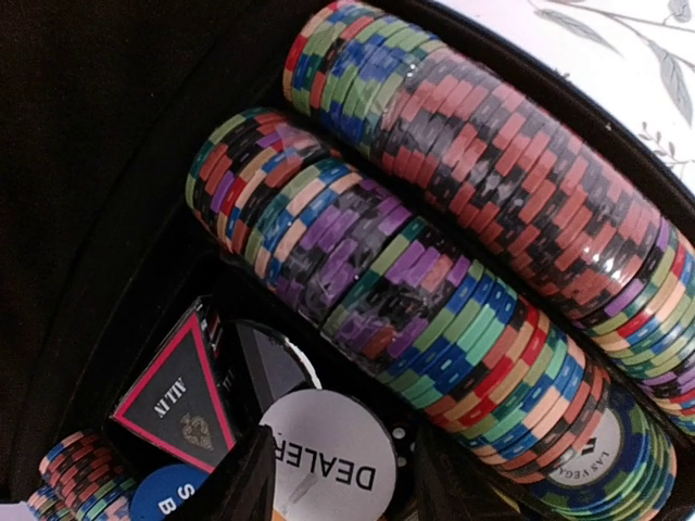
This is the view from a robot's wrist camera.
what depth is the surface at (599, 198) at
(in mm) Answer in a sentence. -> Measured from the camera, the surface at (599, 198) is 66 mm away.
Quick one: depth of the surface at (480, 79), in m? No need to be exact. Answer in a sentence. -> Looking through the camera, the surface at (480, 79) is about 0.08 m away.
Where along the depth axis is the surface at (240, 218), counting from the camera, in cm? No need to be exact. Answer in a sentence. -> The estimated depth of the surface at (240, 218) from the camera is 8 cm.
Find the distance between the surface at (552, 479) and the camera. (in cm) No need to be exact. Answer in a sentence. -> From the viewpoint of this photo, the surface at (552, 479) is 8 cm away.
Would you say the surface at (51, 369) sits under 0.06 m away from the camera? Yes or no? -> no
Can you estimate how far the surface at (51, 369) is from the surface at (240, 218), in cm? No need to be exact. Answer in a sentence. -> The actual distance between the surface at (240, 218) and the surface at (51, 369) is close to 10 cm.
